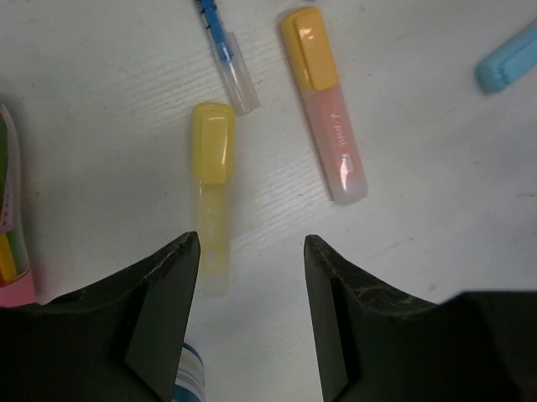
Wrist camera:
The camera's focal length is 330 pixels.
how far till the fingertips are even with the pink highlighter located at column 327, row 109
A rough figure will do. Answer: Counting only the direction the gripper points, the pink highlighter located at column 327, row 109 is ahead of the jaw tips by 81 millimeters.
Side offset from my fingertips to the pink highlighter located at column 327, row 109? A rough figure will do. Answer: Lining my fingers up with the pink highlighter located at column 327, row 109 takes a sideways move of 43 millimeters to the right.
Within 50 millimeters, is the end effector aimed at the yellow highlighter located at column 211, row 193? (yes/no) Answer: yes
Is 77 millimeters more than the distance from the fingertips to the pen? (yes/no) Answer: no
